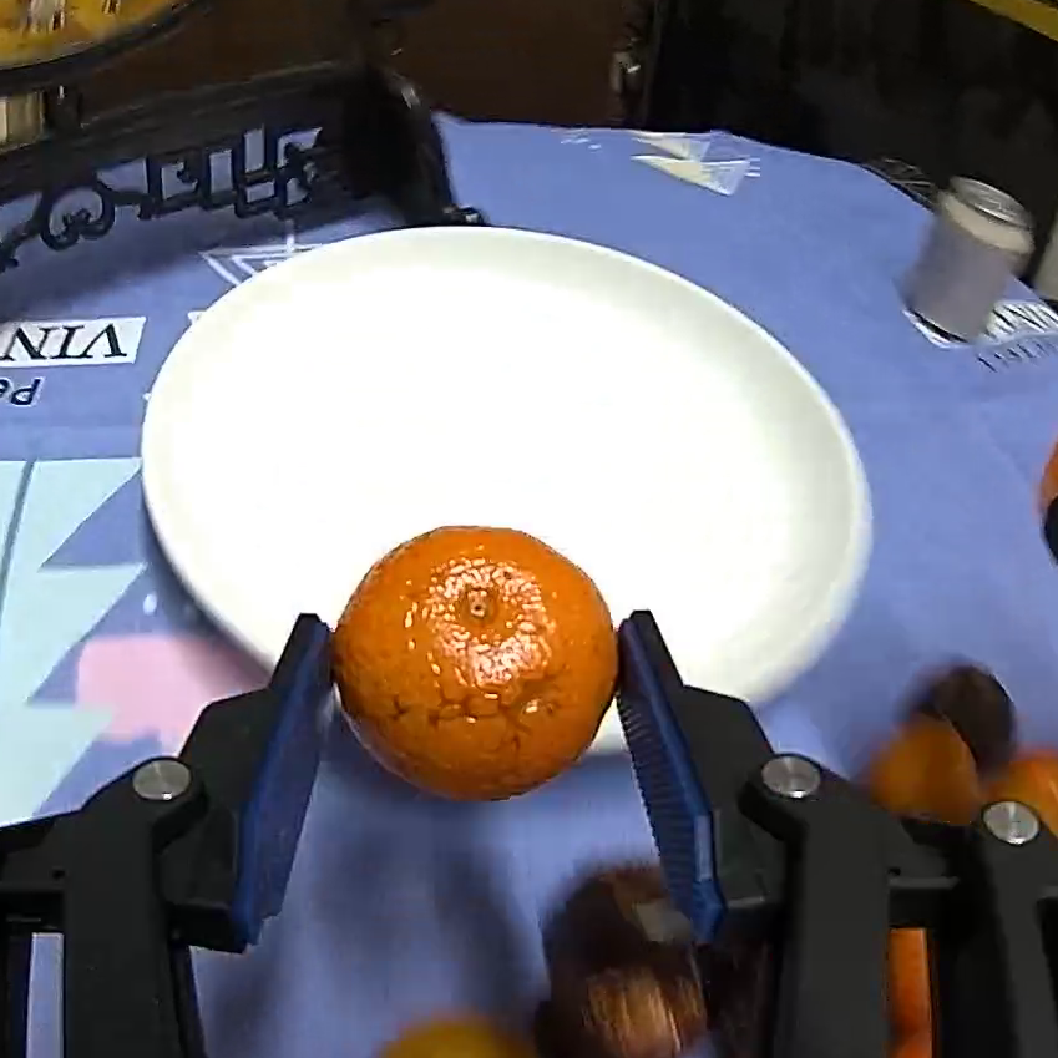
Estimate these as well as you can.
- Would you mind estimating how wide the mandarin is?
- 4.3 centimetres
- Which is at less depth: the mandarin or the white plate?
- the mandarin
